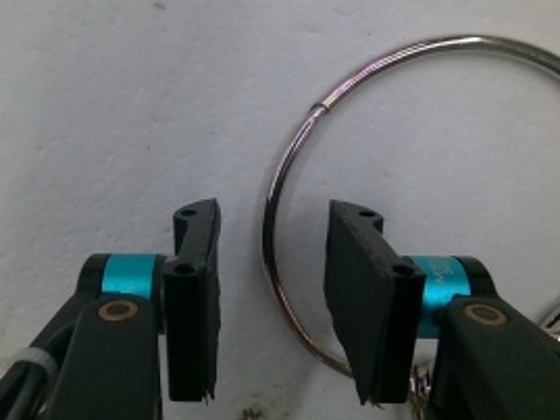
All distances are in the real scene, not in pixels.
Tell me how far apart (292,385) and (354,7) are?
3.87 inches

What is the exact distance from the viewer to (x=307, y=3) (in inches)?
4.04

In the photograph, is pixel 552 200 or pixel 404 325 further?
pixel 552 200

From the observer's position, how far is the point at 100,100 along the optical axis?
0.341 ft

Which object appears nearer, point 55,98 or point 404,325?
point 404,325

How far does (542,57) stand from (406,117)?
0.032 metres

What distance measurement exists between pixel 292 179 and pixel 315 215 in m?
0.011

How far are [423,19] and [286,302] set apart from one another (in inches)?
2.93

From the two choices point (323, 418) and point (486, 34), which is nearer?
point (486, 34)

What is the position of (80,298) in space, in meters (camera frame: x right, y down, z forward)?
(-0.033, 0.015, 0.072)

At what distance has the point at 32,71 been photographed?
101mm

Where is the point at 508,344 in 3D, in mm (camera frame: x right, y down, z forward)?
(31, 18, 65)

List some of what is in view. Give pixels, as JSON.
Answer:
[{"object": "large silver key ring", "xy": [452, 40]}]

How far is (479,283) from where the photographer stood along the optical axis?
0.079 meters

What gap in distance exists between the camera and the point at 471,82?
4.33 inches

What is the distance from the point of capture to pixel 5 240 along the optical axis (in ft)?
0.361

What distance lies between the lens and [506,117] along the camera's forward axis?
113 millimetres

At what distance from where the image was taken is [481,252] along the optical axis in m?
0.121
